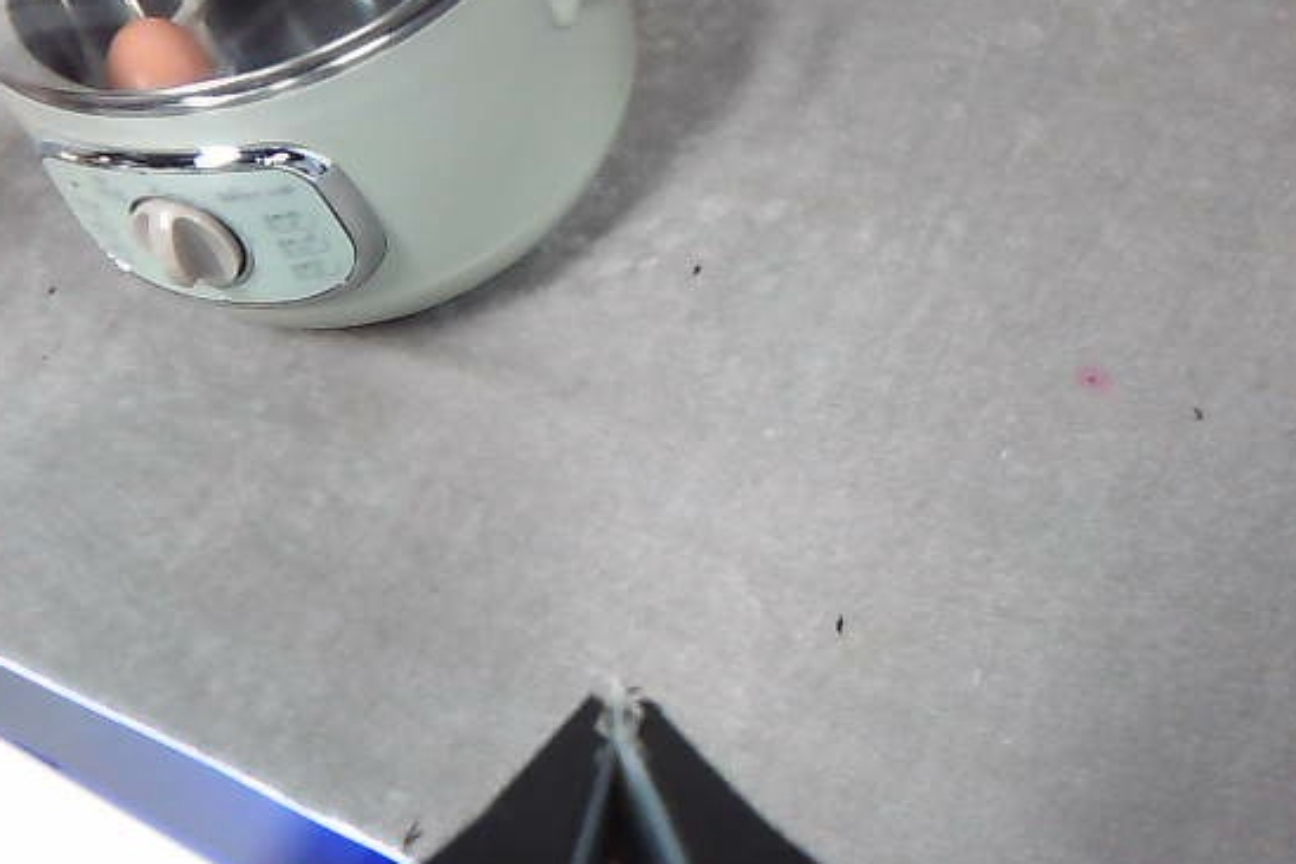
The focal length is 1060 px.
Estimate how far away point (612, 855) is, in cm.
11.9
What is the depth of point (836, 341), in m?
0.41
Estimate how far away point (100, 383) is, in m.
0.46
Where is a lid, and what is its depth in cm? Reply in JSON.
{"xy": [211, 22], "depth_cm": 44.6}
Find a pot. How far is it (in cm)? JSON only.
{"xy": [305, 142], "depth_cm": 34.2}
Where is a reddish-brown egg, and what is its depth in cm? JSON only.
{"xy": [156, 50], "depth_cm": 41.6}
